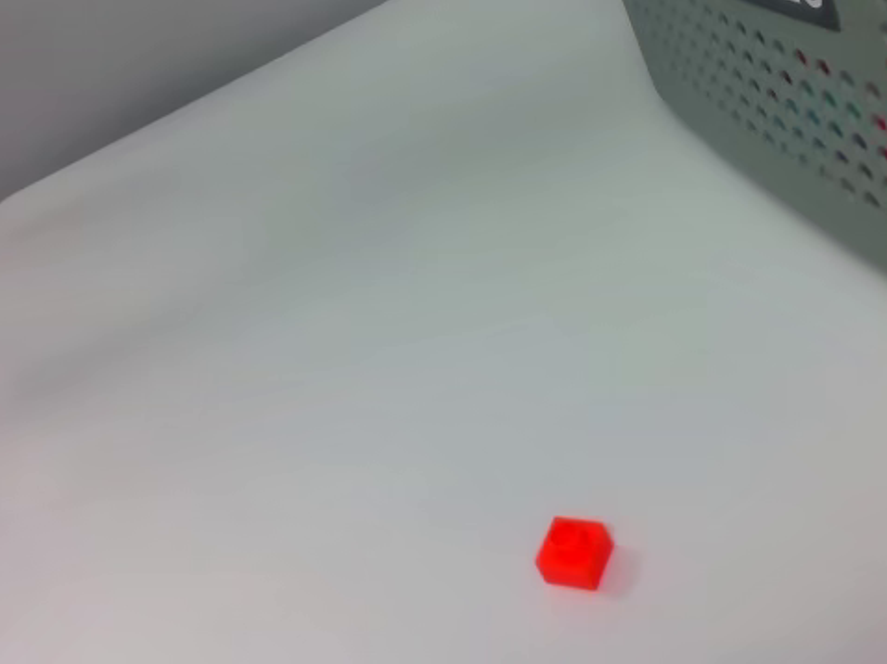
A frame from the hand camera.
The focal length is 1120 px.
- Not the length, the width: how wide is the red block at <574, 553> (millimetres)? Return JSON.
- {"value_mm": 20}
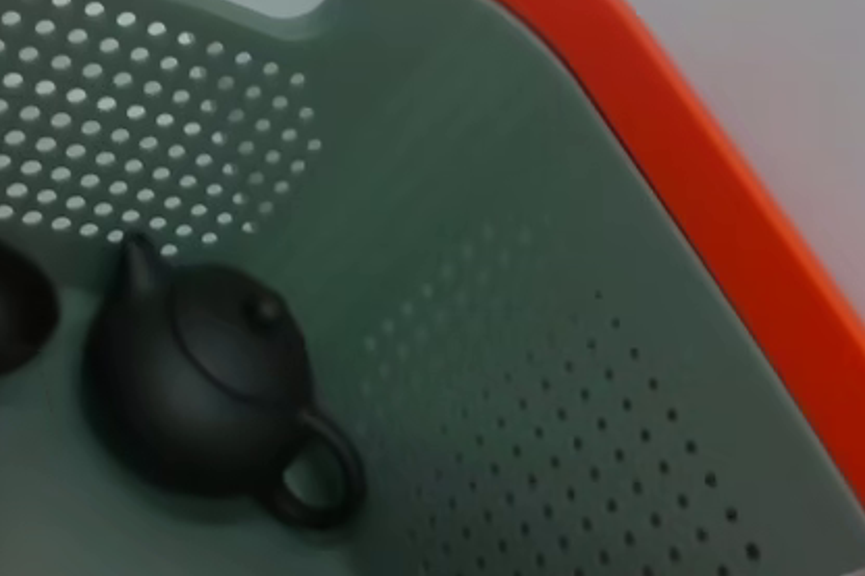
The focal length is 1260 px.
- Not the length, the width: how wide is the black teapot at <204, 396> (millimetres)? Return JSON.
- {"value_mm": 86}
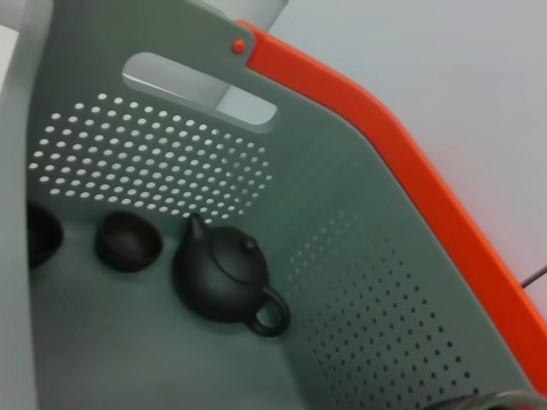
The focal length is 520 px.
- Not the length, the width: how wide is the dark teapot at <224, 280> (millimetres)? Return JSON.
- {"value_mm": 85}
